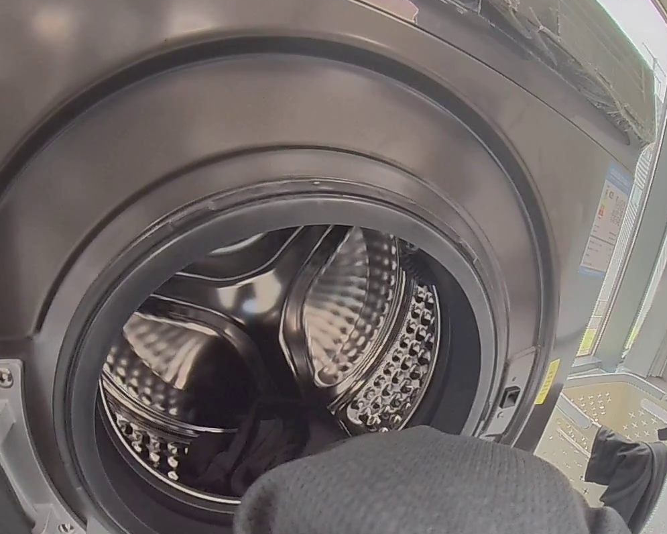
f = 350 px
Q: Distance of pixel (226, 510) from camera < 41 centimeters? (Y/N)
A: Y
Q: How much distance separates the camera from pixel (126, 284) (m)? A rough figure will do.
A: 0.16
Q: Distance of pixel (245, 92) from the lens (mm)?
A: 156
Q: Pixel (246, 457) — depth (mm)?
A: 371
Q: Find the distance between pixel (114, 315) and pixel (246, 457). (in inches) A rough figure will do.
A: 11
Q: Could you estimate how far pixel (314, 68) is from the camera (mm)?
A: 161
